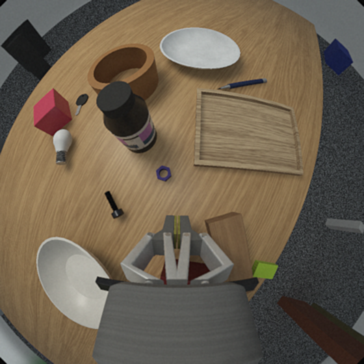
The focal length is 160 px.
1. What's the depth of the nut at pixel (x=162, y=169) in this frame?
~18.1 centimeters.
2. Could you estimate how far the bolt at pixel (x=114, y=206) is from the camera?
~17.0 centimeters.
3. Let me know whether the block at pixel (x=232, y=243) is farther from the camera than 7.3 centimeters.
Yes.
4. Say the depth of the tray at pixel (x=245, y=134).
~18.8 centimeters.
5. What's the range from the camera to the bottle at pixel (x=126, y=117)?
~11.4 centimeters.
6. Give the depth of the bulb at pixel (x=61, y=145) relative to the camera.
~16.7 centimeters.
